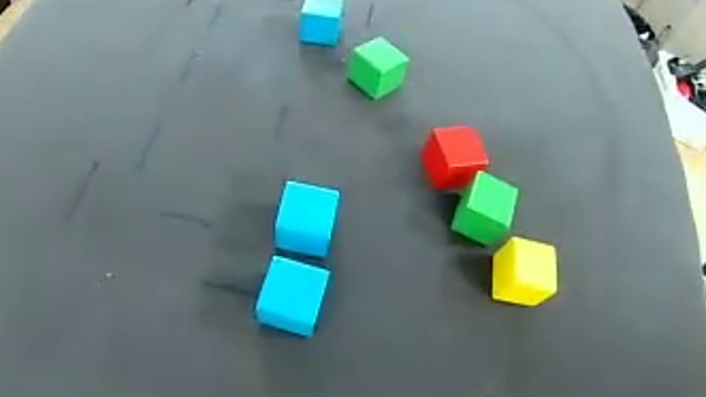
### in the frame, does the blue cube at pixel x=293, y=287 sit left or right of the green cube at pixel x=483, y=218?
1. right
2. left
2. left

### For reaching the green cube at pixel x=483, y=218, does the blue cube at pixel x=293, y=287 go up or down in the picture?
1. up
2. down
1. up

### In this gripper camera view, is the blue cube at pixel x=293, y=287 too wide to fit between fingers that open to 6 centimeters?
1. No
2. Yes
1. No

